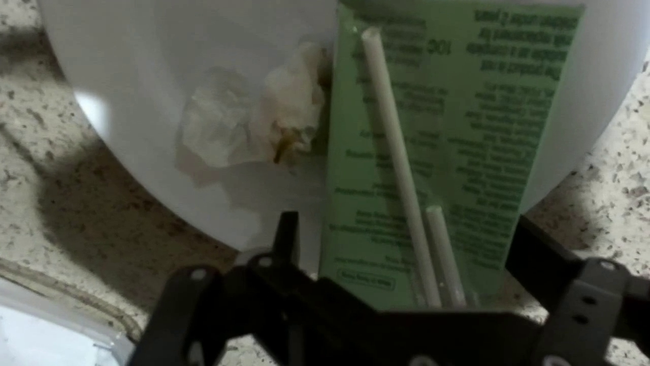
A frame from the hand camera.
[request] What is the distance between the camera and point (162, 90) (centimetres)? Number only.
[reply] 16.5
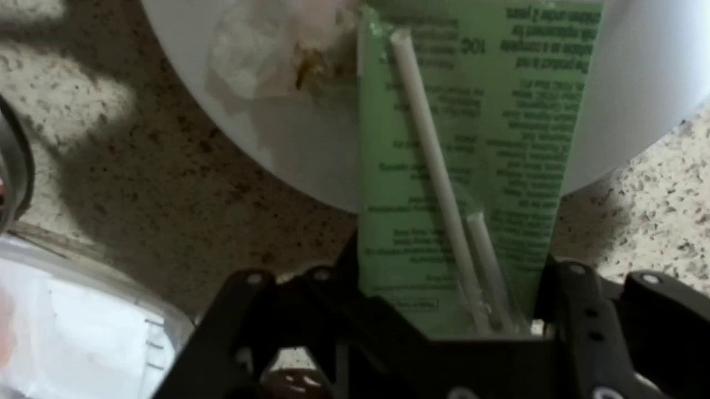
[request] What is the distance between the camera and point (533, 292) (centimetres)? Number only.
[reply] 13.5
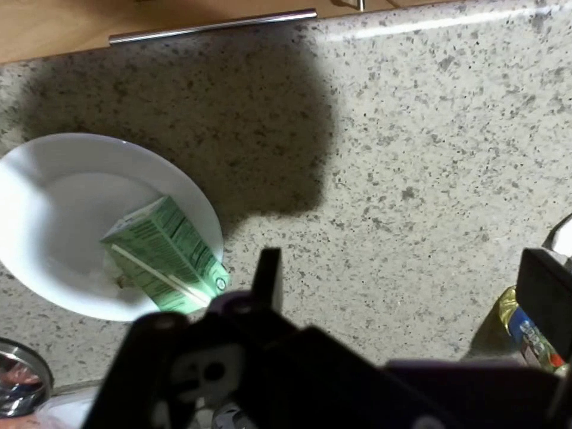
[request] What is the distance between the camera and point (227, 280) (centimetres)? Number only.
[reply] 45.4
